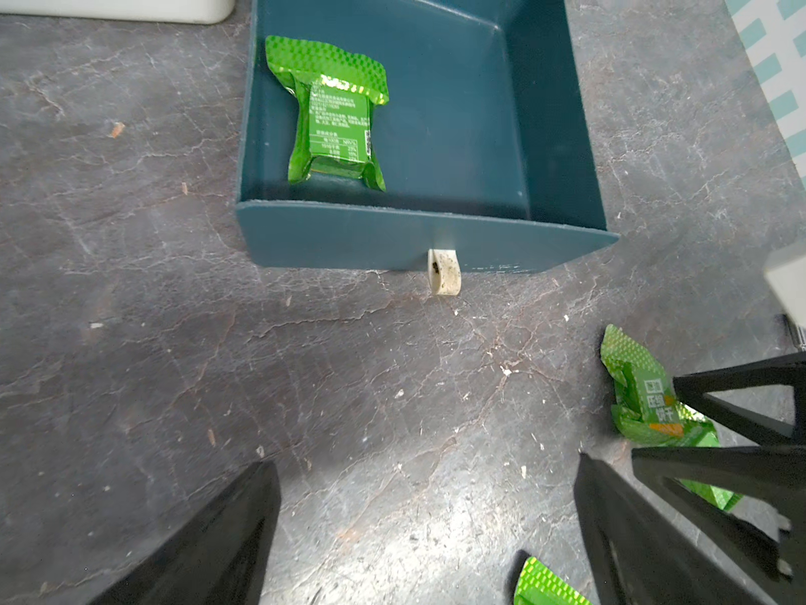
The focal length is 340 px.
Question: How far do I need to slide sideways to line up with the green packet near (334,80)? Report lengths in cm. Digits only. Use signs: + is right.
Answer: -5.0

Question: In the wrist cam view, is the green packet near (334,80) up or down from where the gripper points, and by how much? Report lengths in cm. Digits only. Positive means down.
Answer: -10.3

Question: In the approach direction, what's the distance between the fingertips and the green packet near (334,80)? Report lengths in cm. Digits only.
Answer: 16.6

